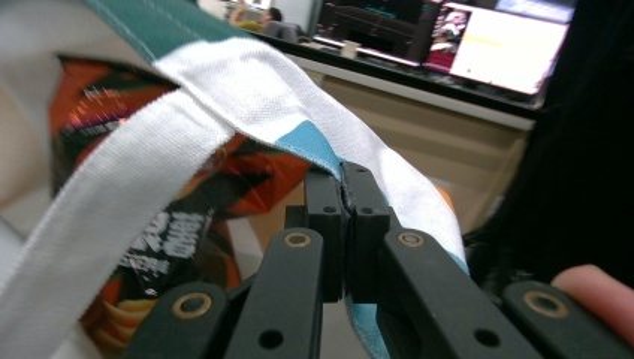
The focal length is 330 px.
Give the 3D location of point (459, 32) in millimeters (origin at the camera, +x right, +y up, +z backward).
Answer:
(759, 778, -1710)

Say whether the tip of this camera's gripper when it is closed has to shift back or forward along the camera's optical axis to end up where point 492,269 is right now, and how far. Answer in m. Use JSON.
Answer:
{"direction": "forward", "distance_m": 1.265}

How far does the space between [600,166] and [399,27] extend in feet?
3.740

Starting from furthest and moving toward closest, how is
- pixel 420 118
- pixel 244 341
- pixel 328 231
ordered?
pixel 420 118 → pixel 328 231 → pixel 244 341

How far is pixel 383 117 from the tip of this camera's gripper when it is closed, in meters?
1.524

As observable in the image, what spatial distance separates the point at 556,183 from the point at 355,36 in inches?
46.28

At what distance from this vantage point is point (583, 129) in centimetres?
106.0

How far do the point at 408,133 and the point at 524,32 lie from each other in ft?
2.663

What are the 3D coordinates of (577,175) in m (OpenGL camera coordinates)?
(0.881, 0.011, -1.086)

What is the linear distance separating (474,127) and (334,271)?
1.668 meters

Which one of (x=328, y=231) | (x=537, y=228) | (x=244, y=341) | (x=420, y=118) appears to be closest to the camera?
(x=244, y=341)

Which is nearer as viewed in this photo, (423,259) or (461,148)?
(423,259)

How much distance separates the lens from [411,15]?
170.0 centimetres

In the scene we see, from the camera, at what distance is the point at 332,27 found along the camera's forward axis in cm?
171.2

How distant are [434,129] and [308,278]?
5.374 feet

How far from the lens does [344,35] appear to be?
1734mm

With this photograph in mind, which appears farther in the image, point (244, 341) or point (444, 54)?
point (444, 54)

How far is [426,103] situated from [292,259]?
158.9 centimetres

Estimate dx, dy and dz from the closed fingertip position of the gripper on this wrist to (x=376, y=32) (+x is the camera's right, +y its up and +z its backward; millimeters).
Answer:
(311, 794, -1624)

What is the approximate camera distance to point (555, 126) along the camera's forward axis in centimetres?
111.2

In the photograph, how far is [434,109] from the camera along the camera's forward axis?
153.2 centimetres

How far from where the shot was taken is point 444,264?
0.066m

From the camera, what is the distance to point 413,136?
160.0cm

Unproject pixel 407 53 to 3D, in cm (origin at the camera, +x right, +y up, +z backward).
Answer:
(49.9, 69.1, -177.8)

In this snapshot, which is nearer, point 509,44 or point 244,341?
point 244,341

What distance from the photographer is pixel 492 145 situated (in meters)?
1.579

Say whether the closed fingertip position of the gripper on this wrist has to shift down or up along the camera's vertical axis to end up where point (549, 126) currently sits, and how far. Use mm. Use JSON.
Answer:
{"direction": "up", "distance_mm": 193}
